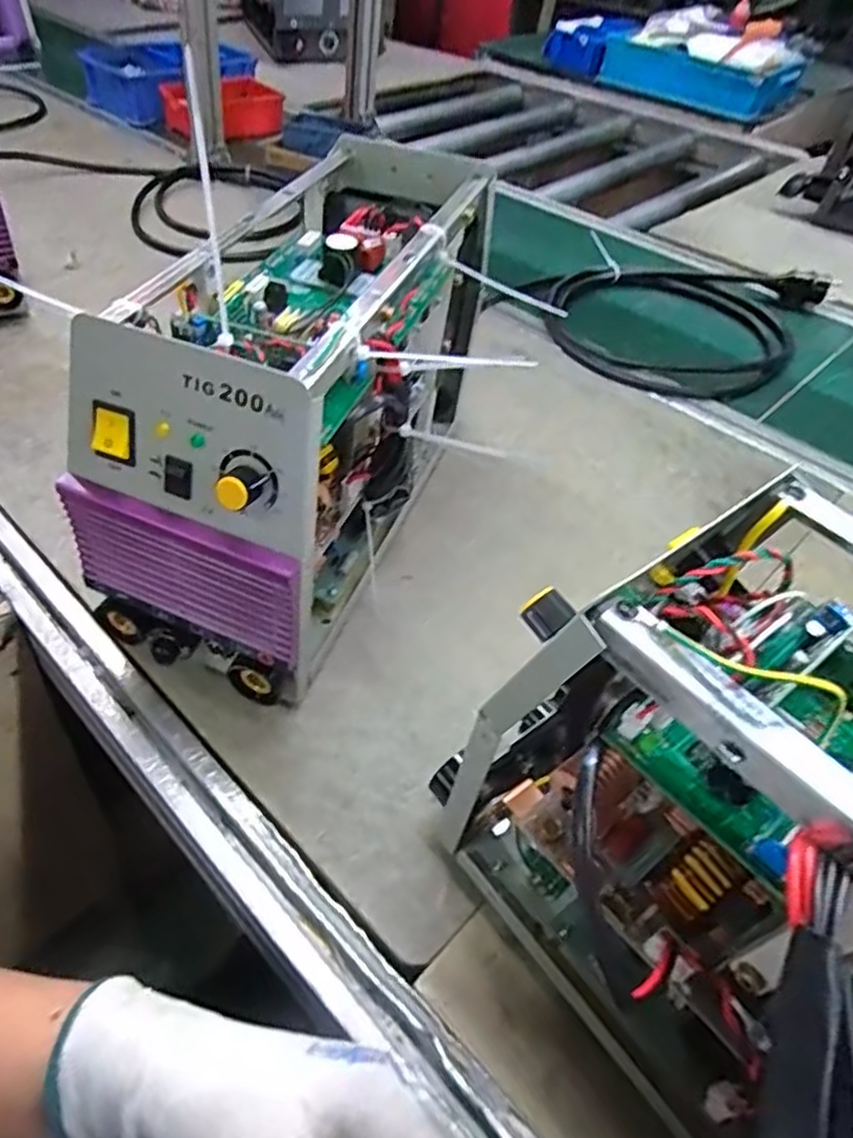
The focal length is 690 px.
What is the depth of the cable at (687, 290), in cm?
85.1
